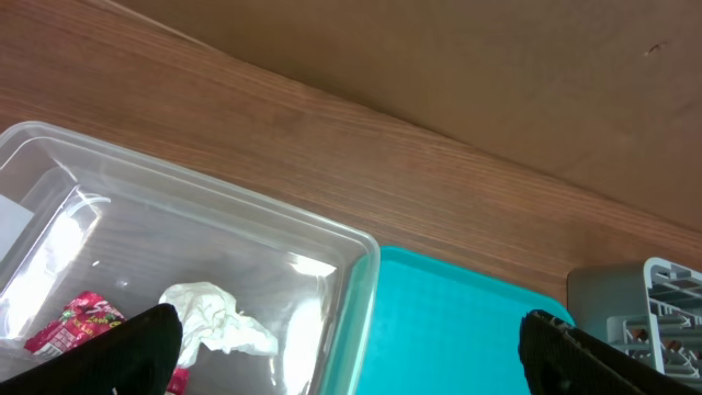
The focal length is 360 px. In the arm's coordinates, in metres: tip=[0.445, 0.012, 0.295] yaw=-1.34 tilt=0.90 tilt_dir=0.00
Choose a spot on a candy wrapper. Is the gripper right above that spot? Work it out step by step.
Candy wrapper: pixel (91, 317)
Where the gripper would land: (267, 344)
Error right in the image ≈ -0.152 m
Error up in the image ≈ 0.018 m
Image right, in the arm's axes = (cos(yaw), sin(yaw)) = (cos(-1.34), sin(-1.34)) = (0.229, -0.973)
Image up, in the arm's axes = (-sin(yaw), cos(yaw)) = (0.973, 0.229)
Move = error right * image right + error up * image up = -0.152 * (0.229, -0.973) + 0.018 * (0.973, 0.229) = (-0.017, 0.152) m
New position = tip + move = (0.445, 0.012) + (-0.017, 0.152) = (0.428, 0.164) m
Length of the move = sqrt((-0.017)^2 + 0.152^2) = 0.153 m
Lined up (within 0.02 m)? 0.153 >= 0.02, so no
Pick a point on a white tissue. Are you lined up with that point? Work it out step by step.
White tissue: pixel (227, 330)
Where the gripper would land: (267, 344)
Error right in the image ≈ -0.038 m
Error up in the image ≈ 0.010 m
Image right, in the arm's axes = (cos(yaw), sin(yaw)) = (cos(-1.34), sin(-1.34)) = (0.229, -0.973)
Image up, in the arm's axes = (-sin(yaw), cos(yaw)) = (0.973, 0.229)
Move = error right * image right + error up * image up = -0.038 * (0.229, -0.973) + 0.010 * (0.973, 0.229) = (0.001, 0.039) m
New position = tip + move = (0.445, 0.012) + (0.001, 0.039) = (0.446, 0.051) m
Length of the move = sqrt(0.001^2 + 0.039^2) = 0.039 m
Lined up (within 0.02 m)? 0.039 >= 0.02, so no
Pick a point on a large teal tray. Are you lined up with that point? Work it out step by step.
Large teal tray: pixel (450, 312)
Where the gripper would land: (267, 344)
Error right in the image ≈ 0.213 m
Error up in the image ≈ 0.039 m
Image right, in the arm's axes = (cos(yaw), sin(yaw)) = (cos(-1.34), sin(-1.34)) = (0.229, -0.973)
Image up, in the arm's axes = (-sin(yaw), cos(yaw)) = (0.973, 0.229)
Move = error right * image right + error up * image up = 0.213 * (0.229, -0.973) + 0.039 * (0.973, 0.229) = (0.087, -0.198) m
New position = tip + move = (0.445, 0.012) + (0.087, -0.198) = (0.532, -0.186) m
Length of the move = sqrt(0.087^2 + (-0.198)^2) = 0.216 m
Lined up (within 0.02 m)? 0.216 >= 0.02, so no
